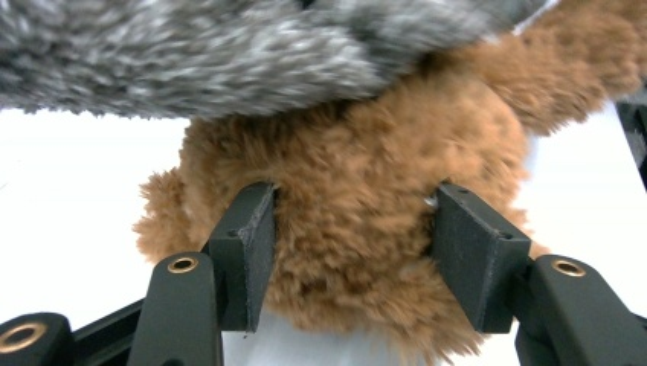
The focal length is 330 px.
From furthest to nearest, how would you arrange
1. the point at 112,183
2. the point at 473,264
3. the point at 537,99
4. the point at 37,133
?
1. the point at 37,133
2. the point at 112,183
3. the point at 537,99
4. the point at 473,264

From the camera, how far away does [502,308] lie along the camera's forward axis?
0.238ft

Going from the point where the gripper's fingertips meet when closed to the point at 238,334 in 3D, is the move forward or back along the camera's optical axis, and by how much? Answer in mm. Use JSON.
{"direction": "forward", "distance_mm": 45}

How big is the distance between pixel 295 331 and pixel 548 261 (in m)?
0.122

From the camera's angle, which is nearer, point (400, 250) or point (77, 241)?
point (400, 250)

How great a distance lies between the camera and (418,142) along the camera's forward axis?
9.2 centimetres

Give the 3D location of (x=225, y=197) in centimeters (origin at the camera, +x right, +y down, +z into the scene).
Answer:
(-2.9, 0.4, 9.9)

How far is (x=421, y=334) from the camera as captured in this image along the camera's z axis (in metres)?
0.095

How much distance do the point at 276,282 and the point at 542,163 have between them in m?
0.196

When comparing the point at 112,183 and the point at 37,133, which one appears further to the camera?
the point at 37,133

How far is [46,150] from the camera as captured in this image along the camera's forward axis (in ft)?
0.837

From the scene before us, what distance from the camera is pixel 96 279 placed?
183mm

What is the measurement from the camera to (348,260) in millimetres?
91

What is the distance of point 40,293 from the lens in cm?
18.0

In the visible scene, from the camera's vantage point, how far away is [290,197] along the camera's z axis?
9.3cm

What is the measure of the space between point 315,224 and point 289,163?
19 millimetres

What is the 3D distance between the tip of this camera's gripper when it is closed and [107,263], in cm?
15.8

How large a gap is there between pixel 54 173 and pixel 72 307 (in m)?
0.116

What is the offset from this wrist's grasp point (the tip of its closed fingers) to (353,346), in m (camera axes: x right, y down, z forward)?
(0.004, 0.068, 0.039)

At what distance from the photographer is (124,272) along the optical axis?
0.606 feet

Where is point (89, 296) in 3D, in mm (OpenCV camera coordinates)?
(-126, 61, 177)

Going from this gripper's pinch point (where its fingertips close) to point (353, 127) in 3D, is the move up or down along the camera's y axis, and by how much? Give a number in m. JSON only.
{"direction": "up", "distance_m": 0.023}

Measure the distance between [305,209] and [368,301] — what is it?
3.1 centimetres

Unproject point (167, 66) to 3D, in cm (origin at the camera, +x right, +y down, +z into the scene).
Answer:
(-3.9, -2.9, 8.3)

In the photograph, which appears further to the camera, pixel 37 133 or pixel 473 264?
pixel 37 133

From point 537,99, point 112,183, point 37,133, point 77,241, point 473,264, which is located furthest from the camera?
point 37,133

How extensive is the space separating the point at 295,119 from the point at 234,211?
0.032 meters
